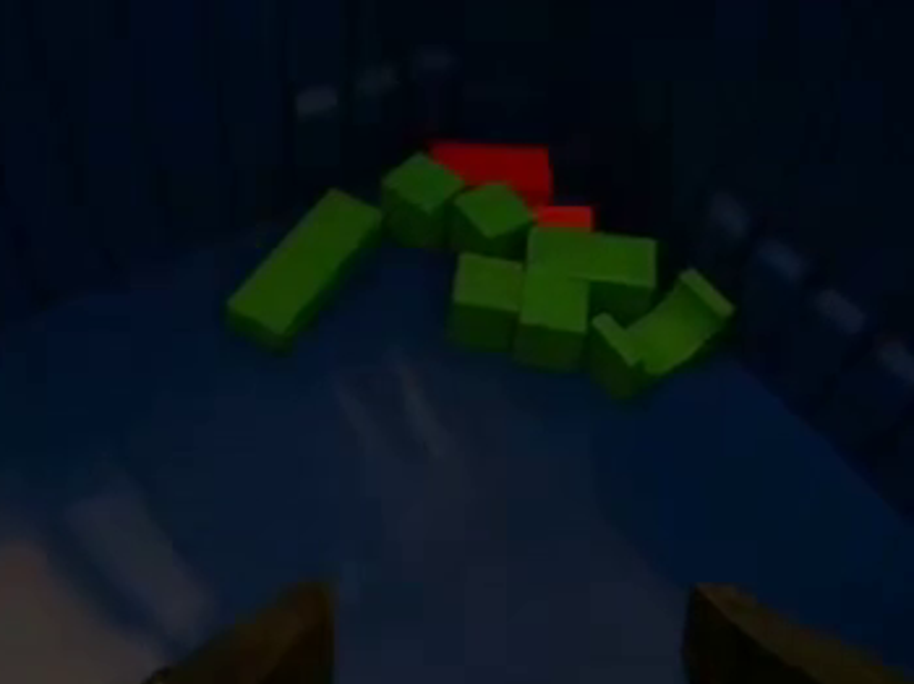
Tallying items from right to left across the image, does the long green brick at (599, 257) get tallied before the green block at (275, 306)?

yes

If you had to point to where the green block at (275, 306) isn't, would you point right or left of centre?

right

Which of the greenish rectangular block at (484, 319) or the red block at (513, 165) sits with a smaller gap to the image's upper border?

the red block

